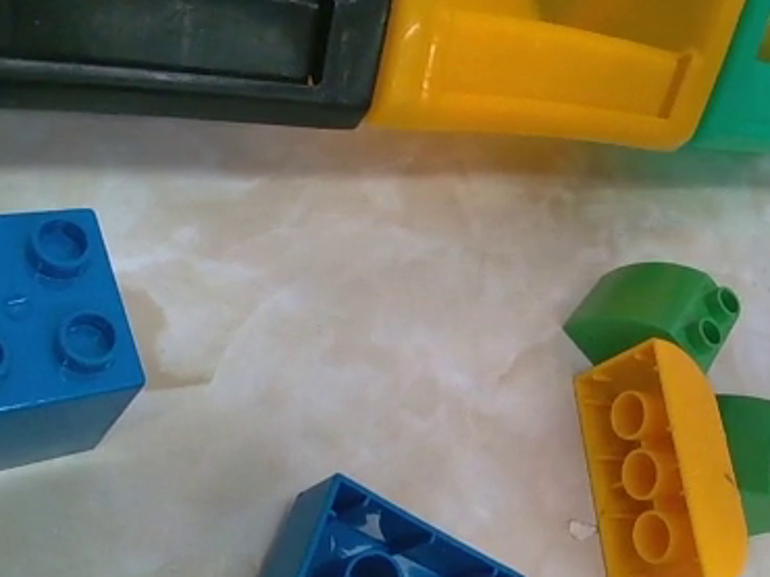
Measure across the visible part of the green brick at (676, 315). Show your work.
True span ≈ 4.4 cm
Opposite edges: (578, 310), (736, 319)
Span in the image = √((736 − 578)² + (319 − 310)²) = 158 px
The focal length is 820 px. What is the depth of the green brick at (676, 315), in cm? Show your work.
Distance = focal length × true span ÷ span in the image = 820 × 4.4 ÷ 158 = 22.8 cm
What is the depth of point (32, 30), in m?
0.142
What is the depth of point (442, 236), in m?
0.228
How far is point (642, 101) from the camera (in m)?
0.237
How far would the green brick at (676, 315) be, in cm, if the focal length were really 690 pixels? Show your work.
Distance = focal length × true span ÷ span in the image = 690 × 4.4 ÷ 158 = 19.2 cm
